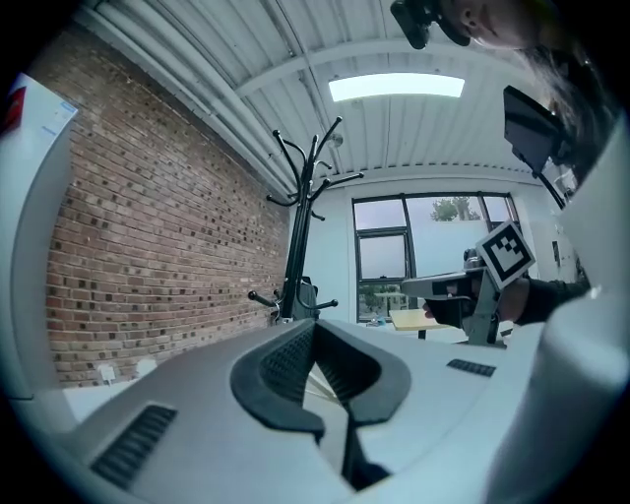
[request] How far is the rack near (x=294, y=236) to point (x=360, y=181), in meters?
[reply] ~2.38 m
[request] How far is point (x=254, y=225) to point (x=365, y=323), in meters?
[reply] ~2.16 m
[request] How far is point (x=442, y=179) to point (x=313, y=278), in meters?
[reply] ~2.91 m
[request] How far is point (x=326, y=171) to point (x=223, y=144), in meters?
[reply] ~1.67 m
